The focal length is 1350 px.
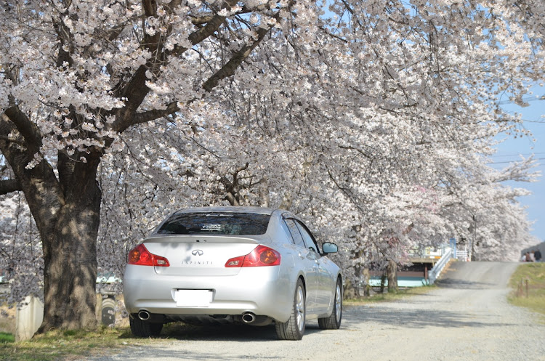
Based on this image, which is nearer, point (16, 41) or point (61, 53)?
point (16, 41)

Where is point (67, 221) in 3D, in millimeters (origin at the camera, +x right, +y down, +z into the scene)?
(-2834, 574, 18734)

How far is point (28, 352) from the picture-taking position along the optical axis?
1243 centimetres

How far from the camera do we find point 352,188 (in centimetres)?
3631

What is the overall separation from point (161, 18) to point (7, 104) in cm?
315

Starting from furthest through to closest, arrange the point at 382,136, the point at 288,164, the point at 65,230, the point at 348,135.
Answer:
the point at 382,136 → the point at 348,135 → the point at 288,164 → the point at 65,230

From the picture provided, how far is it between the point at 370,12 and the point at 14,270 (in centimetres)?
1826

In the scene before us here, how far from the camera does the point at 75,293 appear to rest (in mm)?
18328

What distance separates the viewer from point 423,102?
21.1 m

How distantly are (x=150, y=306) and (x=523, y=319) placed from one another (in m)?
14.2

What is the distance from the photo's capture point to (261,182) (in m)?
32.1

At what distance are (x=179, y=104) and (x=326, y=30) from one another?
5.40m

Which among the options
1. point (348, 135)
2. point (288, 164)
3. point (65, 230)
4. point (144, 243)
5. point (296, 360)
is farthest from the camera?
point (348, 135)

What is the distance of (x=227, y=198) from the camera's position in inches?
1375

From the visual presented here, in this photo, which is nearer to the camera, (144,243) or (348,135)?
(144,243)

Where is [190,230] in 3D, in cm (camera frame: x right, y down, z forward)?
(-94, 57, 1548)

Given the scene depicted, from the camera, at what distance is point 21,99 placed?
523 inches

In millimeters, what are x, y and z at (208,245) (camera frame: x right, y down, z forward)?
(-694, 705, 14586)

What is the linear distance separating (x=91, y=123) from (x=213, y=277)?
8.11ft

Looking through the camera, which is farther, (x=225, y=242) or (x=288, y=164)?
(x=288, y=164)

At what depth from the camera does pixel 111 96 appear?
15156 mm

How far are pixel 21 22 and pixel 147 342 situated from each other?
4.05 meters

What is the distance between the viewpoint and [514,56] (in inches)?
682
